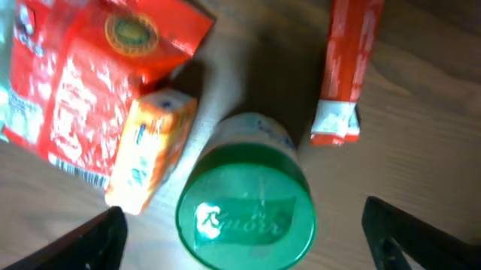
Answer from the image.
To approach the red packet seen at (89,82) from its side facing toward the gripper, should you come in from the right or left, in the camera's view?
1) left 2) right
-> 2) right
If the red packet seen at (89,82) were pushed toward the left edge of the photo, would it get horizontally farther from the green lid?
1) no 2) yes
-> 2) yes
After spinning the image a half circle, would the small orange box seen at (150,150) lie left or right of centre?
1) left 2) right
-> 2) right
If this photo were placed immediately to the right of another photo, would the small orange box seen at (150,150) be closer to the join than to this photo's outer edge?
1) no 2) yes
-> 2) yes
